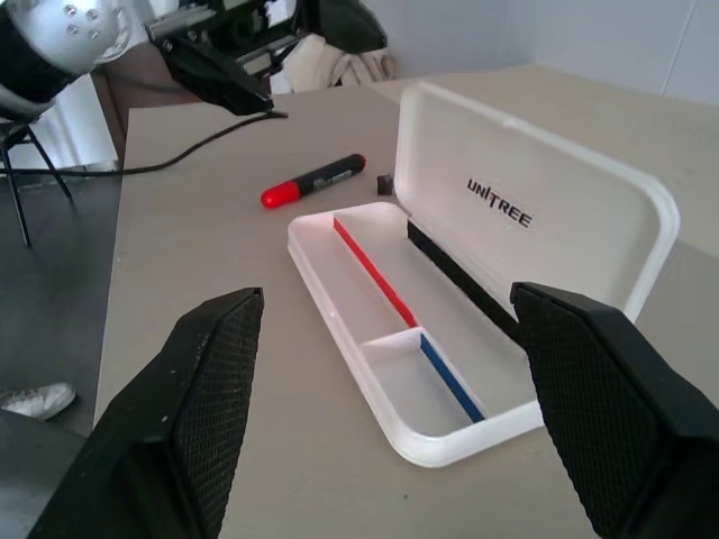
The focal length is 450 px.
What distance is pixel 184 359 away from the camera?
0.067 metres

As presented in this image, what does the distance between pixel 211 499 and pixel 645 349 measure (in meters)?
0.070

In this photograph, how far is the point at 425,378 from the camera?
0.236 metres

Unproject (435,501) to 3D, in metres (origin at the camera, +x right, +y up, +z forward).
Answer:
(0.035, -0.097, 0.184)

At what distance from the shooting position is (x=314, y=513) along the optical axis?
182 mm

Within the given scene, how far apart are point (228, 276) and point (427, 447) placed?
186mm

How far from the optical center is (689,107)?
0.607 metres

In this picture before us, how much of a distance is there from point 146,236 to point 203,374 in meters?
0.332

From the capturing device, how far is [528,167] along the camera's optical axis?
0.735 feet

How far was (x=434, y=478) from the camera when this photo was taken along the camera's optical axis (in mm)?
191

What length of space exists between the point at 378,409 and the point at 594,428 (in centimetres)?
15.2

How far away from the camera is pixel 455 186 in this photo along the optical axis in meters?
0.287

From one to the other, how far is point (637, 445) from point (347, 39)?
0.864 ft

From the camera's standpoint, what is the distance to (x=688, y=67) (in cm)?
59.6

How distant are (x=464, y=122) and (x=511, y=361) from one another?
0.466 ft

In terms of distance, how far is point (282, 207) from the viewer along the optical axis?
39.7cm

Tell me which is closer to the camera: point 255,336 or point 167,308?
point 255,336

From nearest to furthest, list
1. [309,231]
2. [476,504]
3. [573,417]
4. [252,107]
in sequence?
[573,417] → [476,504] → [252,107] → [309,231]

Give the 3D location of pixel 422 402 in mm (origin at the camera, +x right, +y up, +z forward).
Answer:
(37, -68, 225)

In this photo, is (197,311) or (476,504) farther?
(476,504)

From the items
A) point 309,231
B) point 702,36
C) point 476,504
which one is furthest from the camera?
point 702,36

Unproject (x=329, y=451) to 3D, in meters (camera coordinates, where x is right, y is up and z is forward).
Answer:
(-0.010, -0.085, 0.204)
